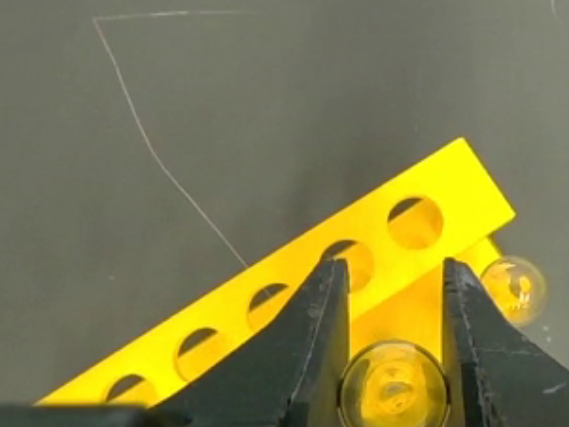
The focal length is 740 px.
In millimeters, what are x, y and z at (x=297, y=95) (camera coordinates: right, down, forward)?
(8, -64, 398)

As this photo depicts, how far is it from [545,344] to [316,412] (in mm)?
297

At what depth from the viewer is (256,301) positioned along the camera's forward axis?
0.29 m

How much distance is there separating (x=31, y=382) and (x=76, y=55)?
17.5 centimetres

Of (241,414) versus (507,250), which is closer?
(241,414)

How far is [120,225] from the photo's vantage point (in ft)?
1.31

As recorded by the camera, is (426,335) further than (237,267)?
No

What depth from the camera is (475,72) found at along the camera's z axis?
1.267 ft

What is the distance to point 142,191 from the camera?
15.77 inches

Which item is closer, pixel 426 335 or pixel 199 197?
pixel 426 335

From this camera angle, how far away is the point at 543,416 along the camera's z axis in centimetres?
7.1

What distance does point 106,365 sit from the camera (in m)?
0.29

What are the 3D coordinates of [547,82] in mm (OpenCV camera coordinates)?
(140, -70, 379)

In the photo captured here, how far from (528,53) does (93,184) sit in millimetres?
242

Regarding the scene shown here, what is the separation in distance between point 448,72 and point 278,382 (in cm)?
32.8

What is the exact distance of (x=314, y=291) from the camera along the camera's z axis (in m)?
0.12

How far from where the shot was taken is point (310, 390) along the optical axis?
0.09 metres
